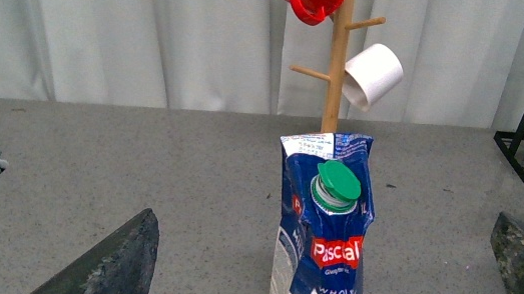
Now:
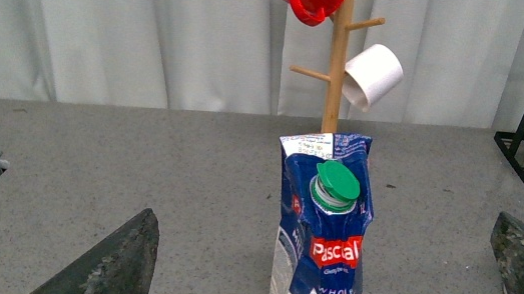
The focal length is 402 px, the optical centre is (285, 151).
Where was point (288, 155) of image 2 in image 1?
[288, 155]
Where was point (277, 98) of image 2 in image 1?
[276, 98]
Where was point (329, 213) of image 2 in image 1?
[329, 213]
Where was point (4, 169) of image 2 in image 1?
[3, 169]
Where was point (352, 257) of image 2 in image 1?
[353, 257]
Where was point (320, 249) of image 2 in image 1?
[320, 249]
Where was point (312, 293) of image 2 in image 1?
[312, 293]
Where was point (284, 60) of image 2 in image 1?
[283, 59]
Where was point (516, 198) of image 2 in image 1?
[516, 198]
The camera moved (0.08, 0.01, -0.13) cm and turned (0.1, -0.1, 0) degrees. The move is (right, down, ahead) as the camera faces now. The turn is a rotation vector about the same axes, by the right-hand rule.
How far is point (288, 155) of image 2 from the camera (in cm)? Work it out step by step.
In image 1: (288, 155)
Lens distortion: small
With the camera's turn undone = (288, 155) rotated by (-0.1, 0.1, 0) degrees = (289, 156)
Shift in x = 289 - 288 = 1 px, too small to triangulate
Estimated depth: about 27.1 cm
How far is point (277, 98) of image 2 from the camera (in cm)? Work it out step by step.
In image 1: (276, 98)
Lens distortion: small
With the camera's turn undone = (276, 98) rotated by (-0.1, 0.1, 0) degrees = (277, 99)
Shift in y = 99 - 98 = 1 px, too small to triangulate
Estimated depth: about 70.5 cm
